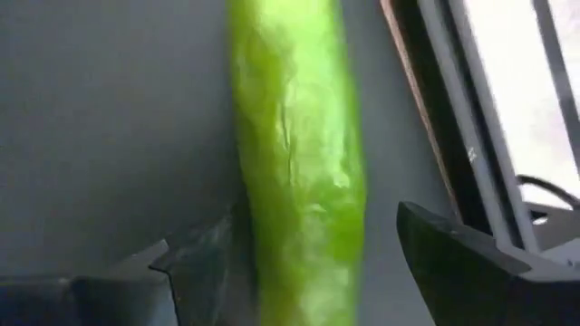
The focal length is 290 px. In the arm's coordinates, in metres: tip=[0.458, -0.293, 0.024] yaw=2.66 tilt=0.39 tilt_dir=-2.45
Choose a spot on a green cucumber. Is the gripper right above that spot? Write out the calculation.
Green cucumber: pixel (299, 163)
Where the gripper would land: (320, 214)
Offset right in the picture ≈ -0.011 m
Offset up in the picture ≈ 0.019 m
Picture right, in the arm's axes = (cos(yaw), sin(yaw)) = (cos(2.66), sin(2.66)) = (-0.886, 0.463)
Picture up, in the arm's axes = (-sin(yaw), cos(yaw)) = (-0.463, -0.886)
Move = offset right × picture right + offset up × picture up = -0.011 × (-0.886, 0.463) + 0.019 × (-0.463, -0.886) = (0.001, -0.022) m
Goal = tip + move = (0.458, -0.293) + (0.001, -0.022) = (0.459, -0.315) m
Length of the move = √(0.001² + (-0.022)²) = 0.022 m
Lined up (within 0.02 m)? 0.022 ≥ 0.02, so no
